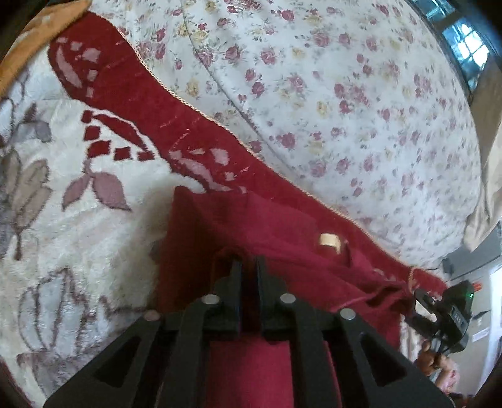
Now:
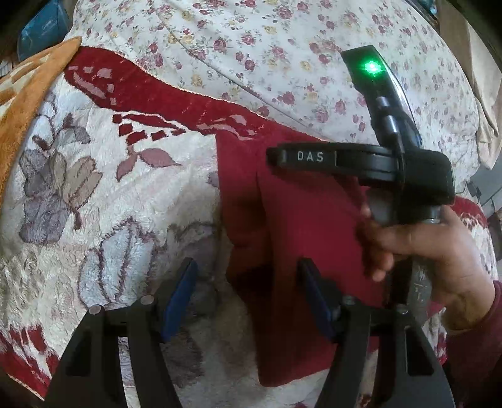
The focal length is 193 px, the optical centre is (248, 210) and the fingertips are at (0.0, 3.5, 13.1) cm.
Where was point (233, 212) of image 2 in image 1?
[171, 297]
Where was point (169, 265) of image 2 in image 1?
[96, 339]
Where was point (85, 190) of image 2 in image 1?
[31, 209]
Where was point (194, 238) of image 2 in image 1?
[123, 325]
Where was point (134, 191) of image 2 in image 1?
[75, 233]
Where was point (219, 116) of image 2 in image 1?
[199, 145]
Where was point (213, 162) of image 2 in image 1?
[164, 225]
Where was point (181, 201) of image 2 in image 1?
[117, 267]
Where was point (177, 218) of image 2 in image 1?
[109, 291]
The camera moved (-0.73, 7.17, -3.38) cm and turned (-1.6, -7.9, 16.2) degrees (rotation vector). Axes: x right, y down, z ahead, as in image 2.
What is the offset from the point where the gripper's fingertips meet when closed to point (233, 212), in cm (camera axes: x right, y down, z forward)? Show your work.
Same point in image 1: (171, 297)
Lens distortion: too large to triangulate
Depth by eye ≈ 15.7 cm
Right of the camera = (x - centre x) × depth / focal length = (233 - 248) × 15.7 / 193 = -1.2 cm
Down from the camera = (y - centre y) × depth / focal length = (212 - 210) × 15.7 / 193 = 0.2 cm
Offset = (right, down, depth) - fingertips = (-1.2, 0.2, 15.7) - (0.0, 3.5, 13.1) = (-1.2, -3.3, 2.6) cm
If I closed now, would that point be between the fingertips? no
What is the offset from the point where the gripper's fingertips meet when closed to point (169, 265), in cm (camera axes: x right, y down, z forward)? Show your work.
Same point in image 1: (96, 339)
Lens distortion: too large to triangulate
Depth by eye ≈ 12.6 cm
Right of the camera ≈ -5.7 cm
Down from the camera ≈ 4.0 cm
Offset = (right, down, depth) - fingertips = (-5.7, 4.0, 12.6) - (0.0, 3.5, 13.1) = (-5.7, 0.5, -0.5) cm
If I closed now, would that point be between the fingertips? no
